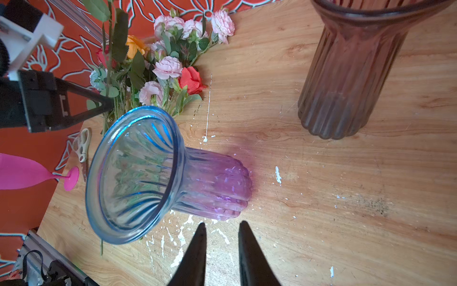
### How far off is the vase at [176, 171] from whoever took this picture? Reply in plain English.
The vase at [176, 171] lies at roughly 11.3 cm from the camera.

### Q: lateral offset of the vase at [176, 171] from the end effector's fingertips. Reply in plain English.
The side offset from the fingertips to the vase at [176, 171] works out to 3.4 cm left.

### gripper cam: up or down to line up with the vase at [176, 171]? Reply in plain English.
In this camera frame, the fingers aim at the vase at [176, 171] once they move up.

